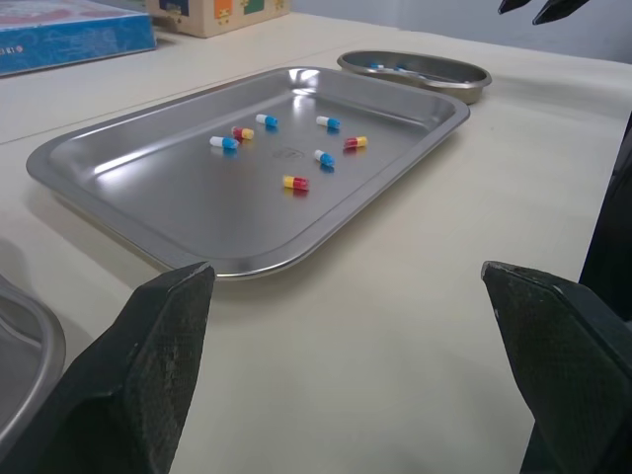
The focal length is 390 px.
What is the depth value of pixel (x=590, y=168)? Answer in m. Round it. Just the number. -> 0.30
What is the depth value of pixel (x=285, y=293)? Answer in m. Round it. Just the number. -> 0.18
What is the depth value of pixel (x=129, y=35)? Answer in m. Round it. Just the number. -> 0.53
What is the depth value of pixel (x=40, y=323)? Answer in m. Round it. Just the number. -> 0.15
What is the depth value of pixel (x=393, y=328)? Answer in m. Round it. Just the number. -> 0.17
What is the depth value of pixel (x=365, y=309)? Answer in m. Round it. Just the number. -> 0.18
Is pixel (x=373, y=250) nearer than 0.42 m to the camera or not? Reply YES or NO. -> YES
